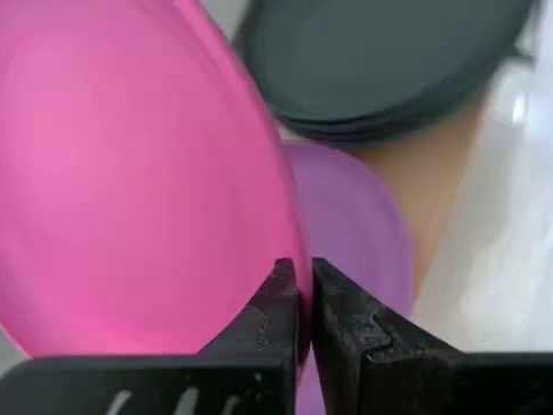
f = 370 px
Hey, which is nearer the camera, the purple plate at (361, 231) or the spot at pixel (110, 292)?
Answer:
the spot at pixel (110, 292)
Distance from camera: which is greater, the spot at pixel (16, 182) or the spot at pixel (263, 63)?
Answer:
the spot at pixel (263, 63)
For this image, determine the depth of the spot at pixel (396, 37).
Answer:
228 mm
